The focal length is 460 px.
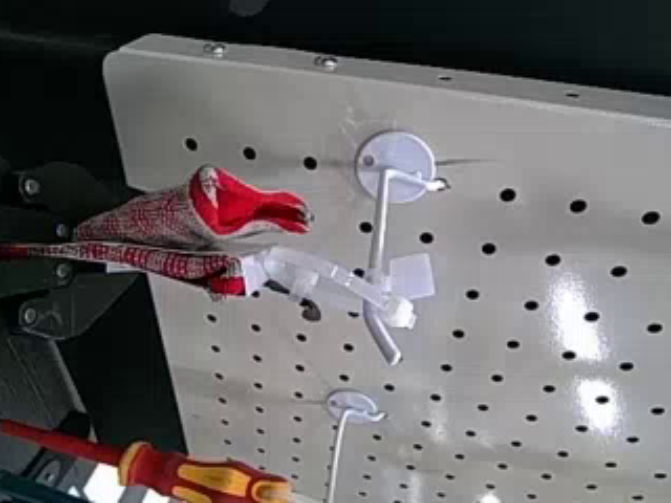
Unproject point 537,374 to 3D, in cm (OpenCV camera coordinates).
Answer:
(11.2, 6.8, 25.4)

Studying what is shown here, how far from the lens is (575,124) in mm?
173

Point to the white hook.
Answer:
(382, 225)

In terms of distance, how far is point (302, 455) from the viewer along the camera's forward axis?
356 millimetres

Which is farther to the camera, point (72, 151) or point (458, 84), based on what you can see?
point (72, 151)

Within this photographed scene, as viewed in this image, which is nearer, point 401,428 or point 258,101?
point 258,101

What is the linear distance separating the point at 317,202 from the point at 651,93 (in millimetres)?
148

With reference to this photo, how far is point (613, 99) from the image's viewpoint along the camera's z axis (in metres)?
0.18

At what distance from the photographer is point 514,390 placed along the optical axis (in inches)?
10.43

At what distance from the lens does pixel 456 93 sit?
6.92 inches

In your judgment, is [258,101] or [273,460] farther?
[273,460]

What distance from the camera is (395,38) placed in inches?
7.82

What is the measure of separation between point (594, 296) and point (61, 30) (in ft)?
0.97

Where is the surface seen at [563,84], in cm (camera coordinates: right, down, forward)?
(9.3, -6.8, 18.6)

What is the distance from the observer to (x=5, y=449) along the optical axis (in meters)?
0.36

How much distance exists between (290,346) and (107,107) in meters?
0.17

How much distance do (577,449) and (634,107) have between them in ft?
0.70

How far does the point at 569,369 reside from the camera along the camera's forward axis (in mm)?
247
